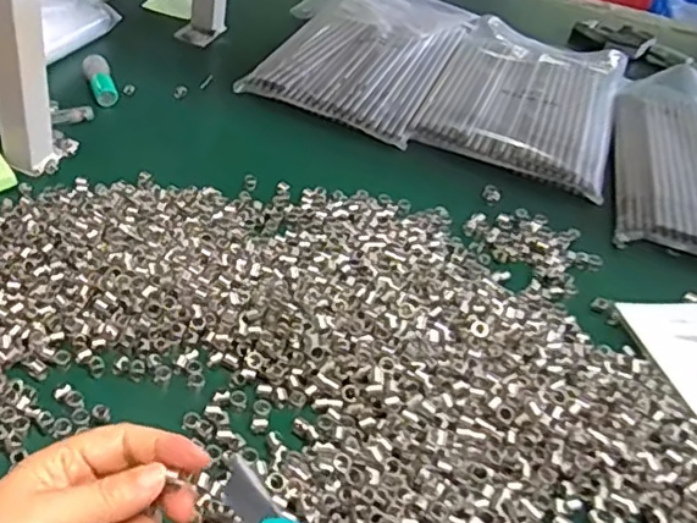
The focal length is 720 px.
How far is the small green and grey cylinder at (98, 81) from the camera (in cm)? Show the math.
Opposite edges: (90, 54), (111, 107)
Actual span ≈ 5.6 cm
Span in the image = √((111 − 90)² + (107 − 54)²) = 57 px
Distance from the camera = focal length × actual span ÷ span in the image = 720 × 5.6 ÷ 57 = 70.7 cm
